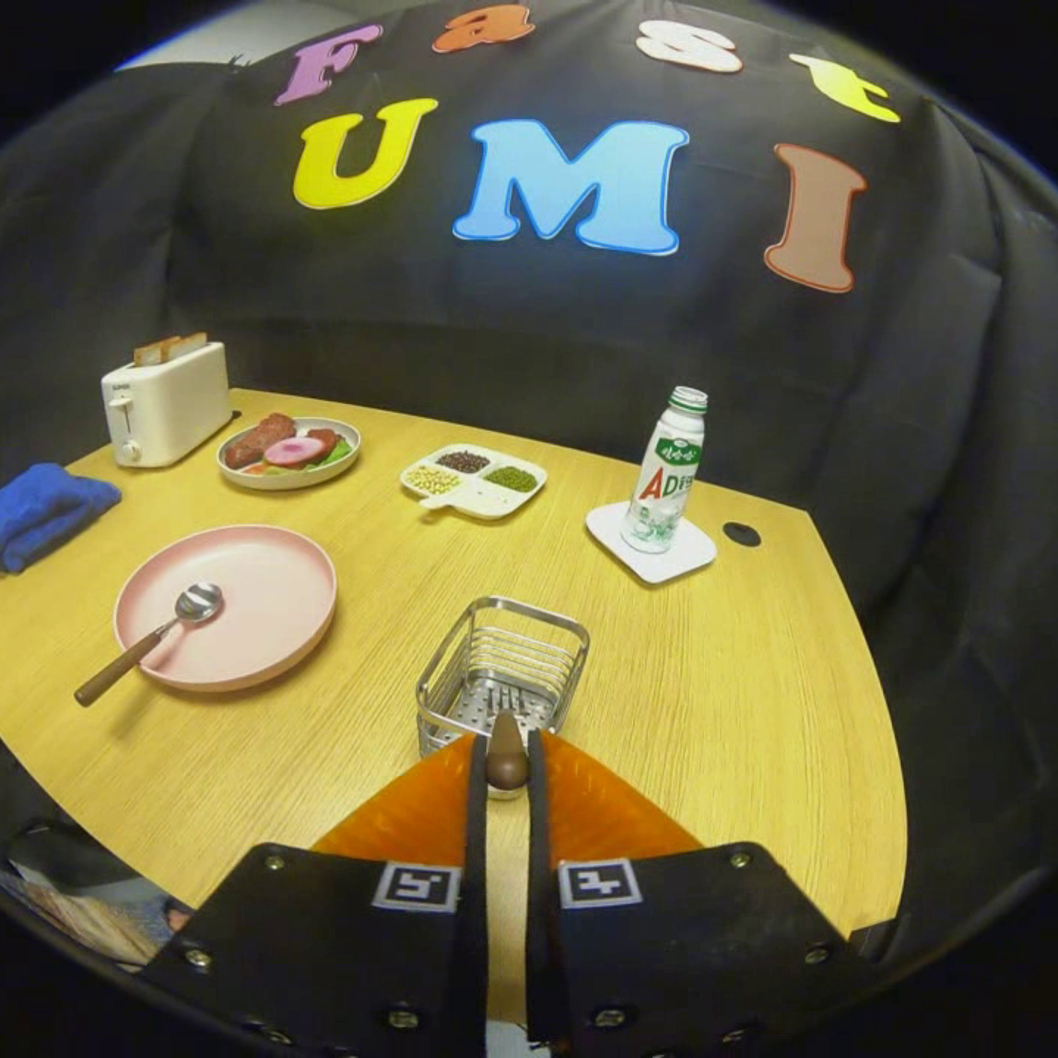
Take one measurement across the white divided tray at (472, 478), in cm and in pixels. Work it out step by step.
Physical span ≈ 17.4 cm
Edges: (404, 469), (539, 492)
Apparent span = √((539 − 404)² + (492 − 469)²) = 137 px
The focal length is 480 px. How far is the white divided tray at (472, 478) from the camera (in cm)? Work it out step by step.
Depth = focal length × physical span ÷ apparent span = 480 × 17.4 ÷ 137 = 61.0 cm
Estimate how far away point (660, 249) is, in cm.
51.8
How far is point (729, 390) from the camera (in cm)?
61.4
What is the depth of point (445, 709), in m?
0.299
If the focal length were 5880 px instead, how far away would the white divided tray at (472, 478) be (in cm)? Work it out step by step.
Depth = focal length × physical span ÷ apparent span = 5880 × 17.4 ÷ 137 = 746.8 cm
